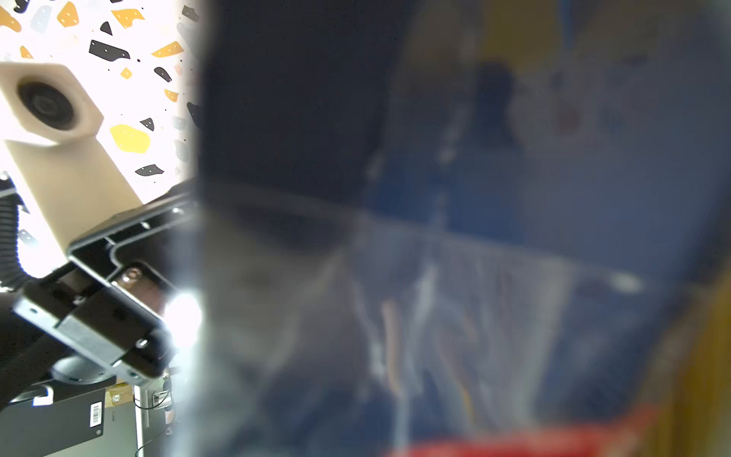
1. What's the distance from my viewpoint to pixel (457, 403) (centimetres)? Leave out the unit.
7.5
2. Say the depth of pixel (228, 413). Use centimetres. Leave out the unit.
10.4
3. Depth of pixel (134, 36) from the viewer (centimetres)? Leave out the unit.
49.6
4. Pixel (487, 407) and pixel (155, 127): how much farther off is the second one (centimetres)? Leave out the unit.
46.8
